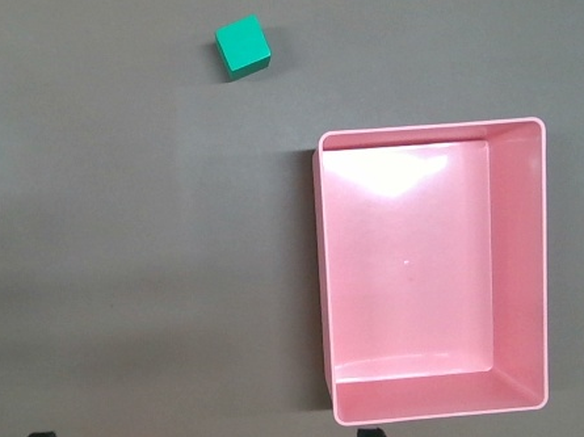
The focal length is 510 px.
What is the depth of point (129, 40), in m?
0.604
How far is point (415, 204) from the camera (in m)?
0.633
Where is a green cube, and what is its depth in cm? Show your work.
Position in the image: (243, 46)
Opposite edges: (234, 23), (253, 72)
Size in pixels = √((253 - 234)² + (72 - 23)²) = 53 px
Actual size ≈ 5.6 cm
Distance = focal length × actual size / size in pixels = 510 × 5.6 / 53 = 53.9 cm
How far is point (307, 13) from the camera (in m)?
0.605
